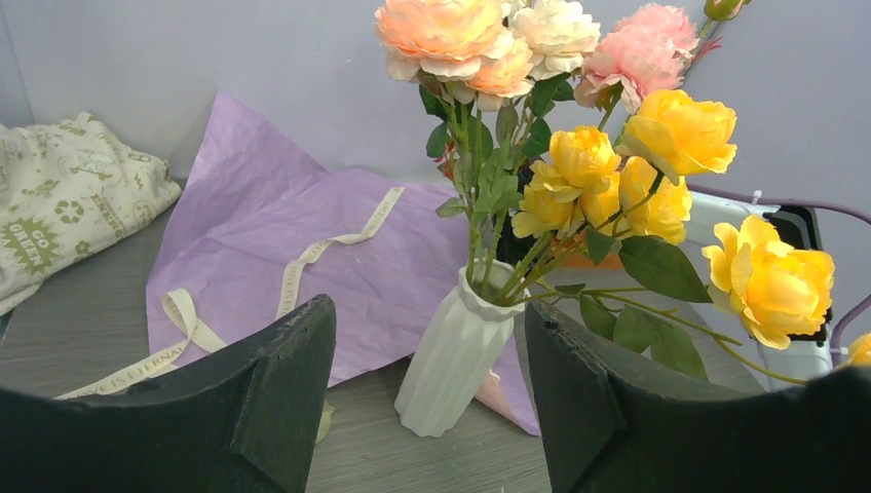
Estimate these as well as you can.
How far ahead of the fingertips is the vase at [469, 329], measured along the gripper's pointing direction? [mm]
128
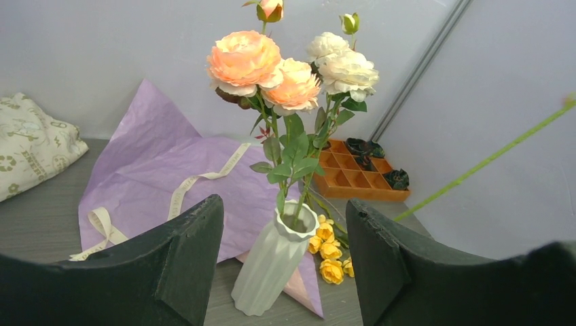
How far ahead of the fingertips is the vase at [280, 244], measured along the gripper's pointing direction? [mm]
102
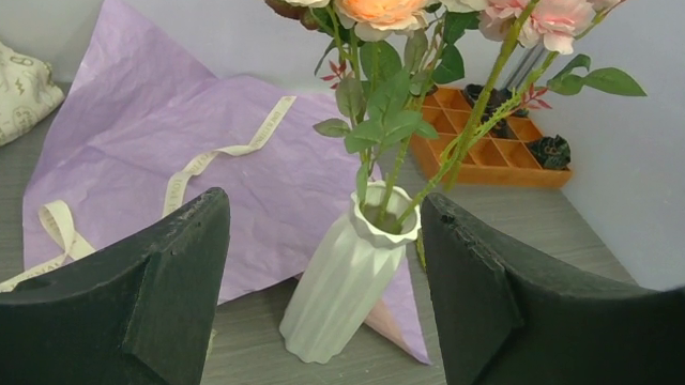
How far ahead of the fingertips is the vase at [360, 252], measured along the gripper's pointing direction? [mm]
108
